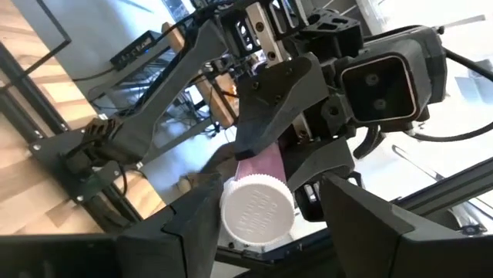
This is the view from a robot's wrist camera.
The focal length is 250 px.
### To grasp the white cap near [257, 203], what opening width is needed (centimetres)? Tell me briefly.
About 2.5 centimetres, judging by the image.

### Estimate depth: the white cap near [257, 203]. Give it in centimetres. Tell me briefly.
Approximately 8.6 centimetres.

